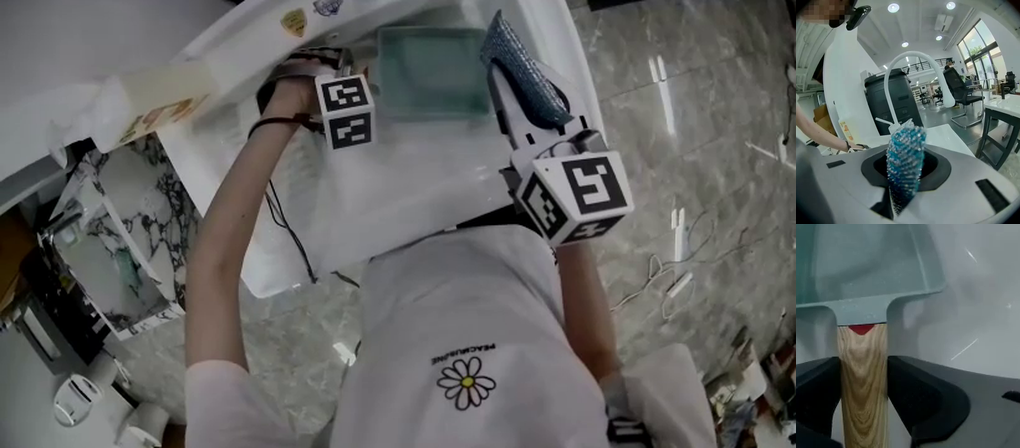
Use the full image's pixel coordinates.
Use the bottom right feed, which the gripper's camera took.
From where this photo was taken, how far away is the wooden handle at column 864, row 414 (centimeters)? ~9.7 centimeters.
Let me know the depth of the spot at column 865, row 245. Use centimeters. ~14.2 centimeters.
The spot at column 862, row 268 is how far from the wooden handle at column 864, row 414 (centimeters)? ~14.6 centimeters.
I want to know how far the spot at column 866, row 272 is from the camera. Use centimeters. ~14.5 centimeters.
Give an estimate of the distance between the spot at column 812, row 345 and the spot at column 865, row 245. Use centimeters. ~13.7 centimeters.
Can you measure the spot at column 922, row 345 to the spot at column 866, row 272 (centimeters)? ~10.2 centimeters.
